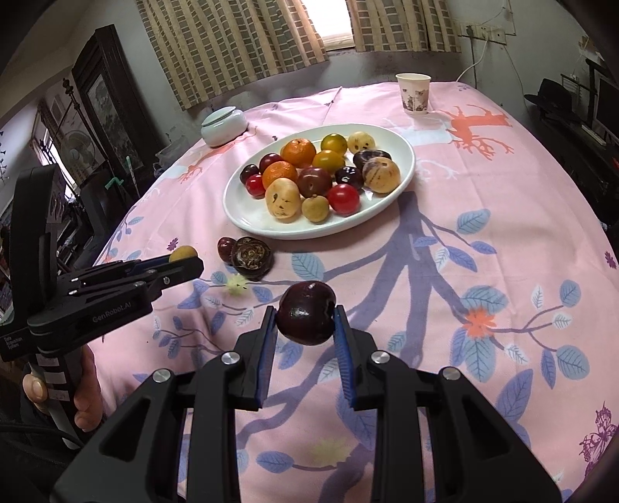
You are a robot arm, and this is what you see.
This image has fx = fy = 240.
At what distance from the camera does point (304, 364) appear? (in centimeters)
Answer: 16.8
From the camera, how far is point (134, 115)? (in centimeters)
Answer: 114.3
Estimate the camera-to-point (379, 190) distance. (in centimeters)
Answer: 24.3
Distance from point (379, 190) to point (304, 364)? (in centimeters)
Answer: 18.8
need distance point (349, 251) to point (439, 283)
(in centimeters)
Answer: 9.1
